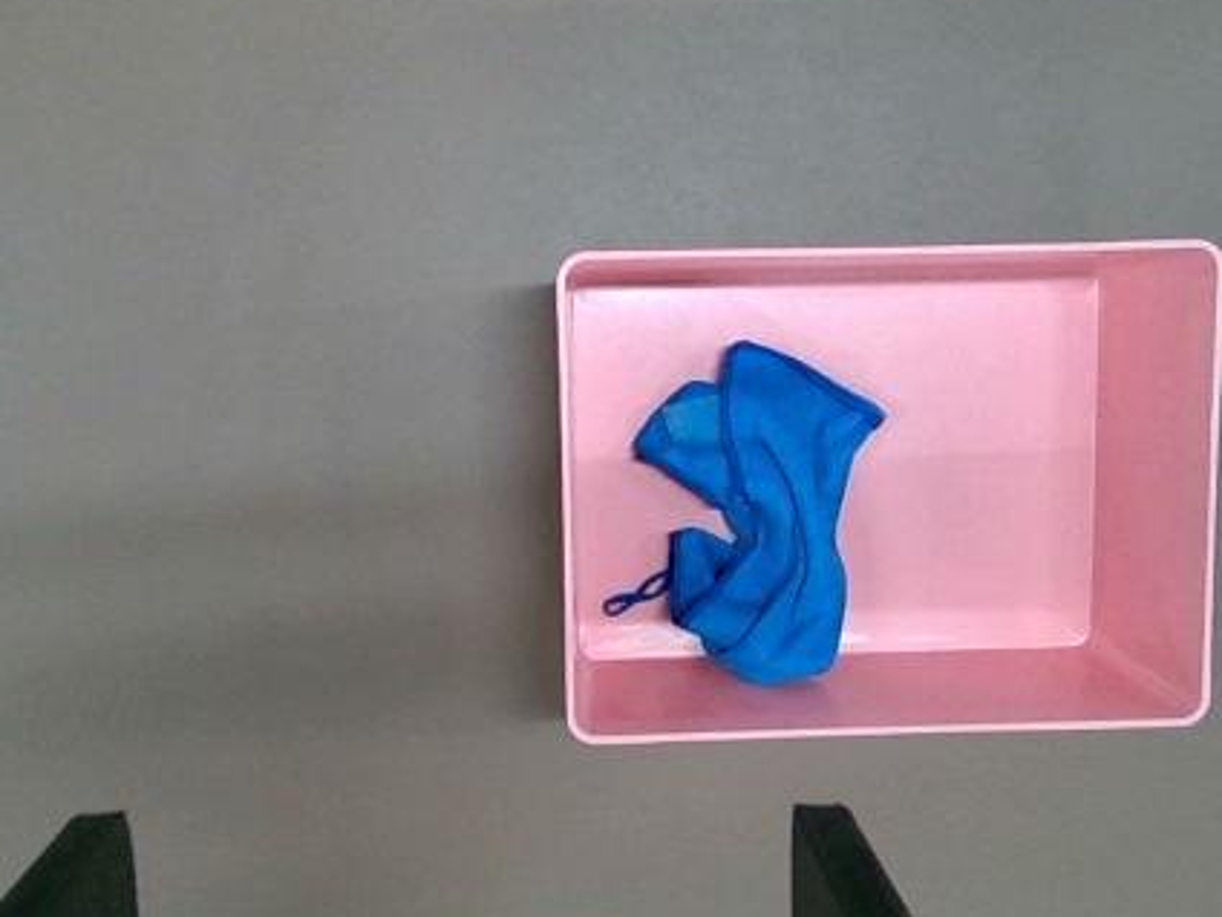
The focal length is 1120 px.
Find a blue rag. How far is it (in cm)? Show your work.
Position in the image: (762, 523)
Endpoints: (716, 659), (774, 350)
Span in pixels = sqrt((774 - 716)^2 + (659 - 350)^2) = 314 px
Actual span: about 17.3 cm
Distance from the camera = focal length * actual span / span in pixels = 1120 * 17.3 / 314 = 61.7 cm
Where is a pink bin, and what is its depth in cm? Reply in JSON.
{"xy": [992, 451], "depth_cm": 63.5}
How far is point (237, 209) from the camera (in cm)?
62.0
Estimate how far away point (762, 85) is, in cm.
61.5
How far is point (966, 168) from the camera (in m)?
0.620
